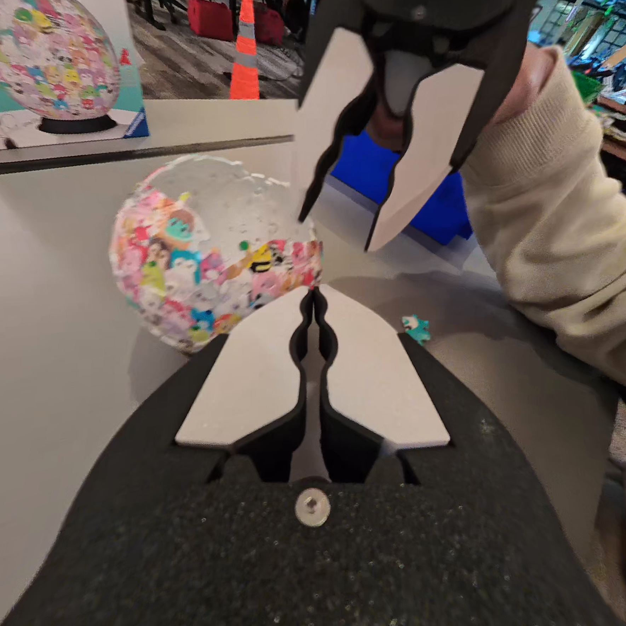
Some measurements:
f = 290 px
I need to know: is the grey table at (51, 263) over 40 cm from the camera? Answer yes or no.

no

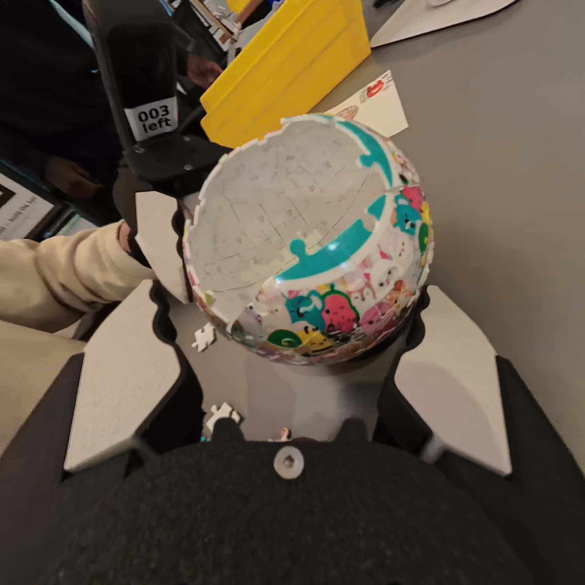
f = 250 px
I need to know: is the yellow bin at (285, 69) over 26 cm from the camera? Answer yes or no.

yes

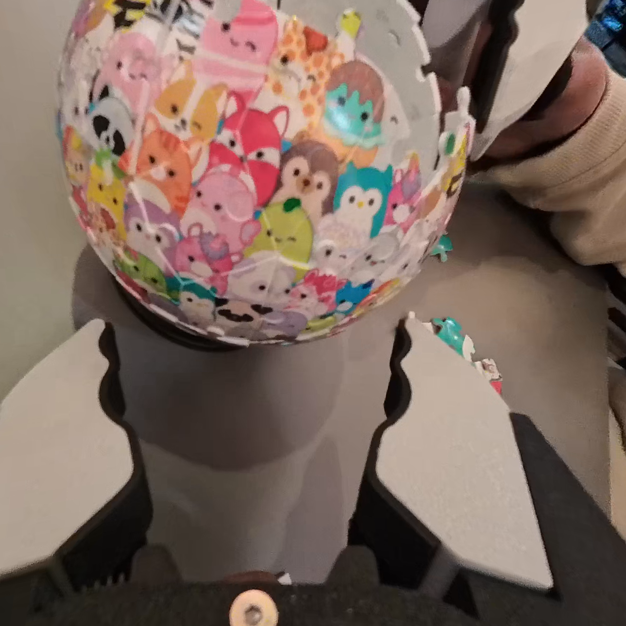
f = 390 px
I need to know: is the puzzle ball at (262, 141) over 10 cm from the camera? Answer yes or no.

no

